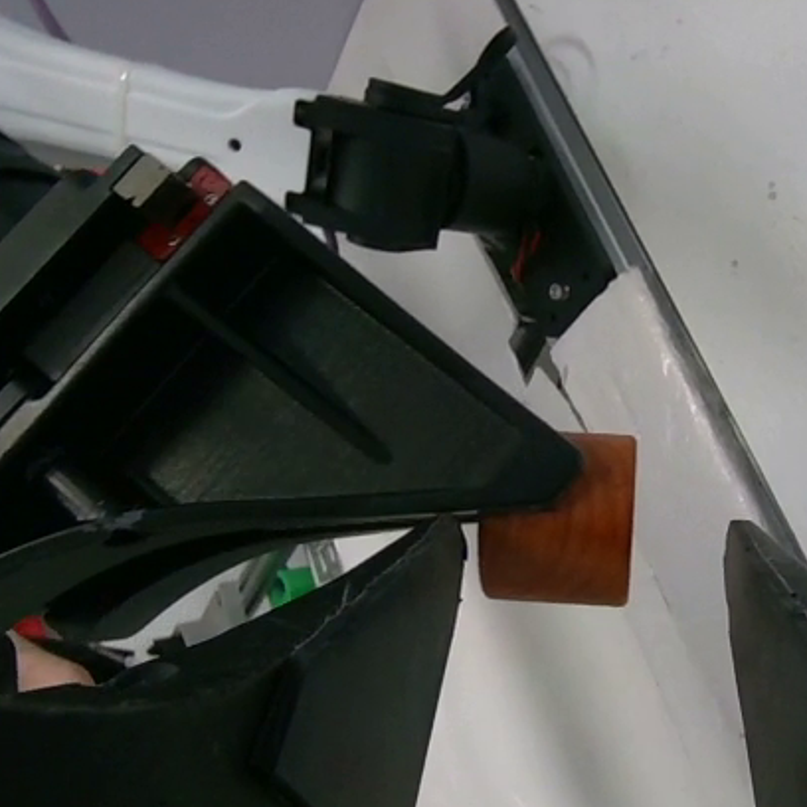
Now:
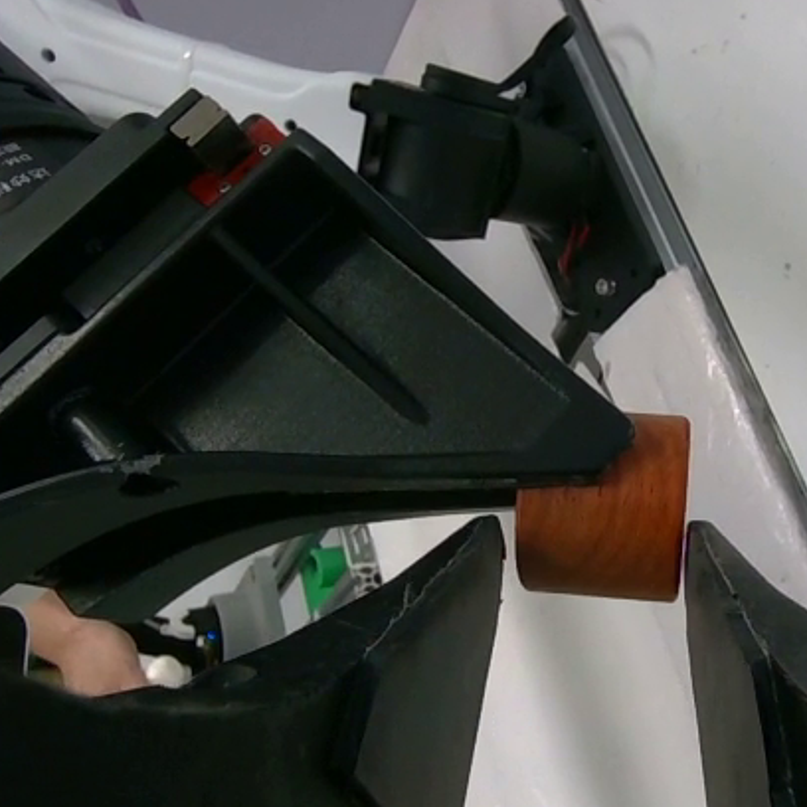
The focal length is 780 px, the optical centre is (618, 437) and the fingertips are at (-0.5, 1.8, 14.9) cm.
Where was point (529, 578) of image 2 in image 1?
[493, 589]
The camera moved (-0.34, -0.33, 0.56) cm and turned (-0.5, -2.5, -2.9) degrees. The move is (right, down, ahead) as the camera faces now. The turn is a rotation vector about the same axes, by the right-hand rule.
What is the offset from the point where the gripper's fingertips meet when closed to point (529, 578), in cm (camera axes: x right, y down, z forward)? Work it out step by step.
Same point in image 1: (493, 589)
Lens distortion: small
Without the rotation = (493, 589) rotated by (0.5, 2.5, 2.9) degrees = (521, 575)
Parallax in x = 521 - 529 = -8 px, too small to triangulate
Estimated depth: about 14.6 cm
Right of the camera = (x - centre x) * depth / focal length = (529 - 618) * 14.6 / 780 = -1.7 cm
Down from the camera = (y - centre y) * depth / focal length = (578 - 437) * 14.6 / 780 = 2.6 cm
Offset = (right, down, depth) - fingertips = (-1.7, 2.6, 14.6) - (-0.5, 1.8, 14.9) = (-1.2, 0.8, -0.3) cm
Between the fingers? yes
